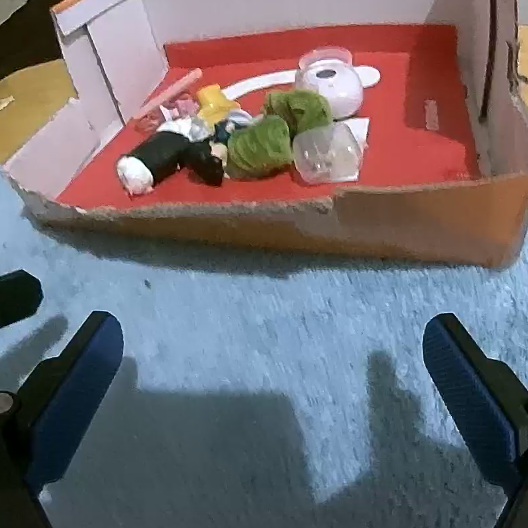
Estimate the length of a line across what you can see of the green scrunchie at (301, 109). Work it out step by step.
True size: about 2.5 cm
Edges: (290, 91), (304, 131)
Size in pixels = sqrt((304 - 290)^2 + (131 - 91)^2) = 42 px
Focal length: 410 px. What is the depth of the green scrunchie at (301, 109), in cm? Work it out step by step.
Distance from the camera = focal length * true size / size in pixels = 410 * 2.5 / 42 = 24.4 cm
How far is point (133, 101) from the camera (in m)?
0.330
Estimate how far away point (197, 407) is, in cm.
14.4
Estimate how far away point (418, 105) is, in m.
0.250
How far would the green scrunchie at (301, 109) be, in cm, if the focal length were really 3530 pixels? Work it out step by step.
Distance from the camera = focal length * true size / size in pixels = 3530 * 2.5 / 42 = 210.1 cm
